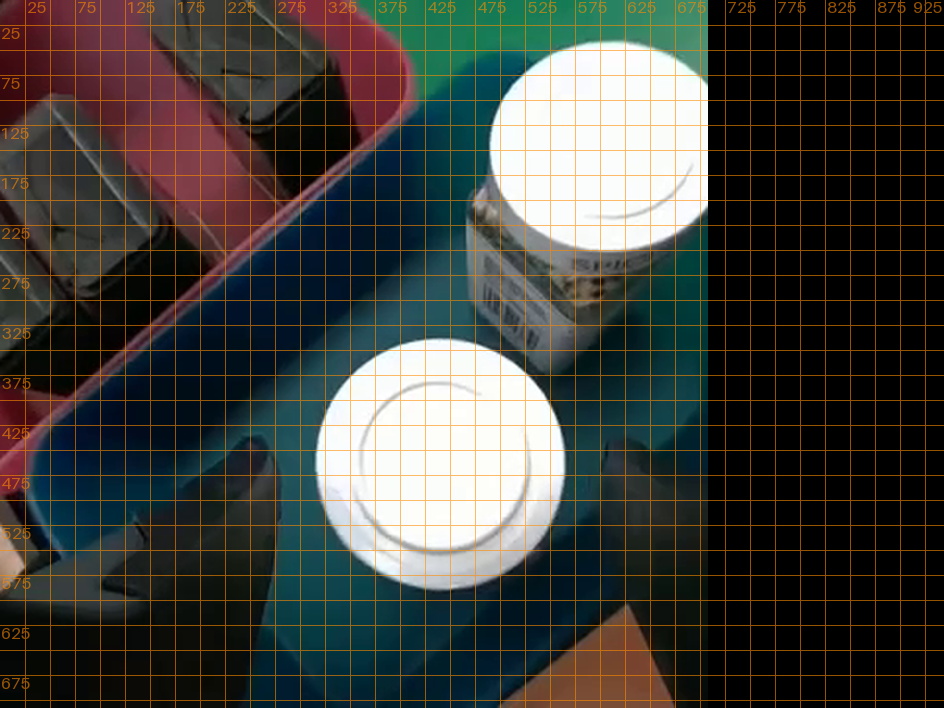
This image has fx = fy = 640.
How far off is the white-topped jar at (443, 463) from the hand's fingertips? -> About 0.8 cm.
